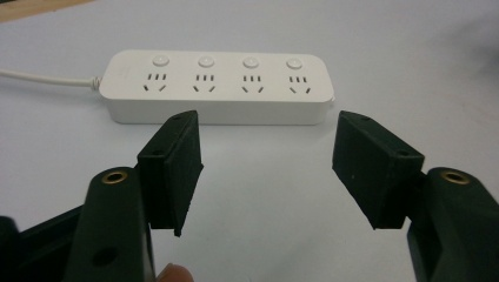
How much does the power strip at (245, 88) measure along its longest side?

approx. 0.202m

